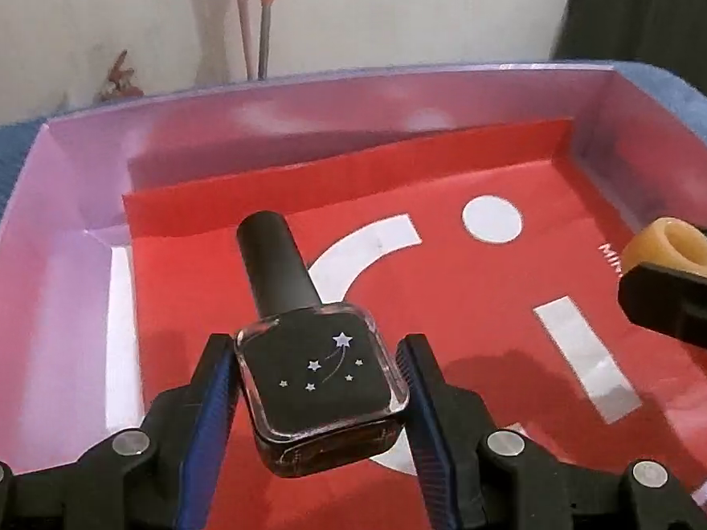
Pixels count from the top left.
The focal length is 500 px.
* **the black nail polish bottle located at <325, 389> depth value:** 9.7 cm
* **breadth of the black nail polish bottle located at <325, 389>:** 3.1 cm
